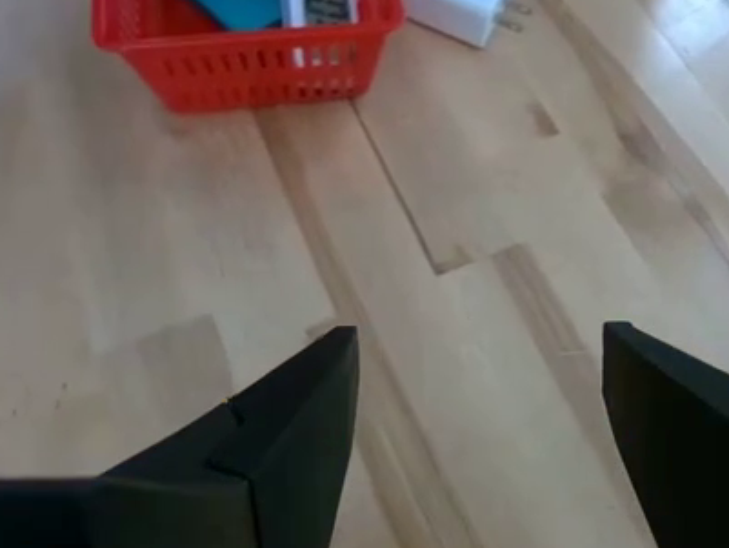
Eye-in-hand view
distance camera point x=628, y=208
Looks like 25.7 centimetres.

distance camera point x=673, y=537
Looks like 7.8 centimetres.

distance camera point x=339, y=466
Looks like 9.3 centimetres.

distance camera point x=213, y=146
Looks like 26.6 centimetres.

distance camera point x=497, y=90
Looks like 28.2 centimetres.

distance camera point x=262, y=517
Looks like 6.5 centimetres.

